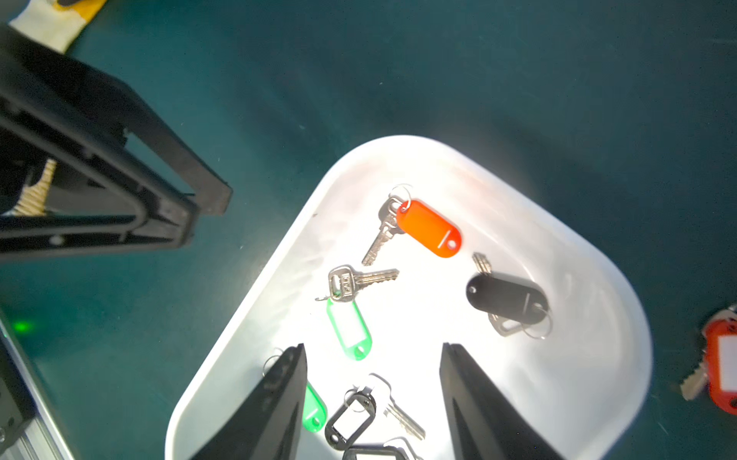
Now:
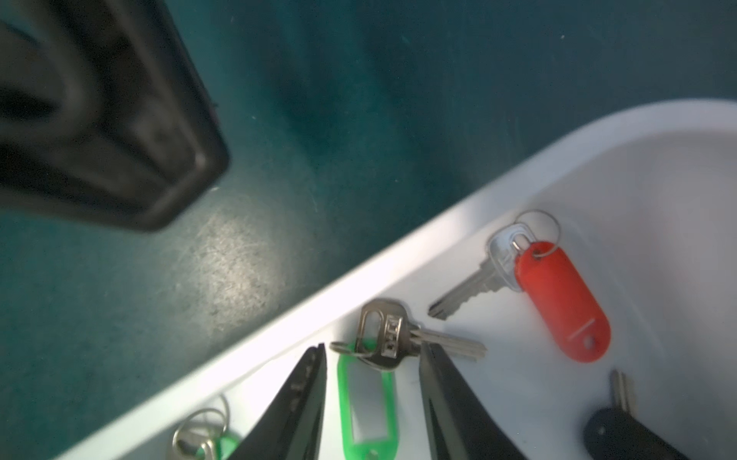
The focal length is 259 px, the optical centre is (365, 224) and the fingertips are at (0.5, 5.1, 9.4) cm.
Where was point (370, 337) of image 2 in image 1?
[336, 289]
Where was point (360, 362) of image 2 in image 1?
[336, 305]
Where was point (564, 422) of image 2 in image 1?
[455, 292]
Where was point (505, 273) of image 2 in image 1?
[394, 226]
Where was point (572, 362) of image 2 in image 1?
[445, 259]
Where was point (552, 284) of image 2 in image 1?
[418, 221]
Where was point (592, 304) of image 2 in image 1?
[445, 223]
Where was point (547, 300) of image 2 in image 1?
[417, 231]
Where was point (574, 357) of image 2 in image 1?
[445, 256]
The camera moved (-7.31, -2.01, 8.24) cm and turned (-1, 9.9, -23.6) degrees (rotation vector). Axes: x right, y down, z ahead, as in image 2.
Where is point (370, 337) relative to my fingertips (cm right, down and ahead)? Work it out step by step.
Match in image 1: (336, 289)
Lens distortion: small
Corrected for the turn = (336, 289) rotated by (1, -9.9, 23.6) degrees = (267, 260)
Parallax in x = 267 - 370 = -103 px
Pixels from centre = 267 - 365 = -98 px
Depth = (focal length × move right - pixels from centre × move ahead) / parallax = (259 × (-7.31) - (-98) × 8.24) / (-103) = (-1893.29 - (-807.52)) / (-103) = -1085.77 / (-103) = 10.5 cm
Right of the camera ≈ 0.2 cm
Down from the camera ≈ 4.3 cm
From the fingertips = (right, down, depth) - fingertips = (0.2, 4.3, 10.5) - (0.5, 5.1, 9.4) = (-0.3, -0.8, 1.1) cm
Would closing now pinch that exact spot? maybe
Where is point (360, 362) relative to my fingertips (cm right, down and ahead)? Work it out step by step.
Match in image 1: (336, 305)
Lens distortion: small
Corrected for the turn = (336, 305) rotated by (1, -9.9, 23.6) degrees = (260, 275)
Parallax in x = 260 - 360 = -100 px
Pixels from centre = 260 - 365 = -105 px
Depth = (focal length × move right - pixels from centre × move ahead) / parallax = (259 × (-7.31) - (-105) × 8.24) / (-100) = (-1893.29 - (-865.2)) / (-100) = -1028.09 / (-100) = 10.3 cm
Right of the camera ≈ -0.2 cm
Down from the camera ≈ 5.2 cm
From the fingertips = (right, down, depth) - fingertips = (-0.2, 5.2, 10.3) - (0.5, 5.1, 9.4) = (-0.7, 0.1, 0.9) cm
Would closing now pinch that exact spot? maybe
